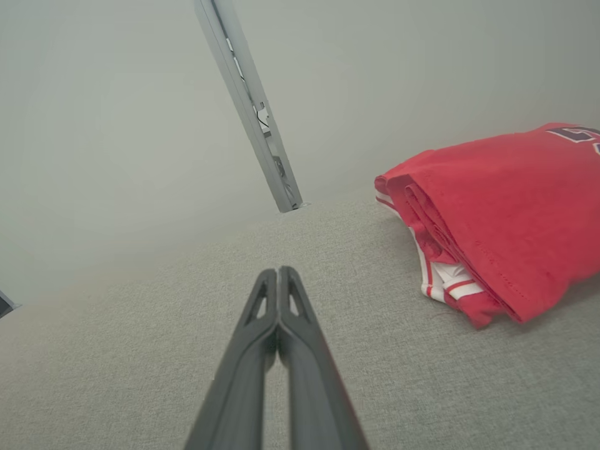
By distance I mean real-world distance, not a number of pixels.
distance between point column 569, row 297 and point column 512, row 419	0.104 m.
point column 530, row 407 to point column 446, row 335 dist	0.061 m.
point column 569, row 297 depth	0.224 m.
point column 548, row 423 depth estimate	0.165 m.
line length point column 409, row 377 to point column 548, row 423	0.074 m.
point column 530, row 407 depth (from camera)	0.174 m.
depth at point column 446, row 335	0.224 m.
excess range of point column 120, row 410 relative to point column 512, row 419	0.073 m.
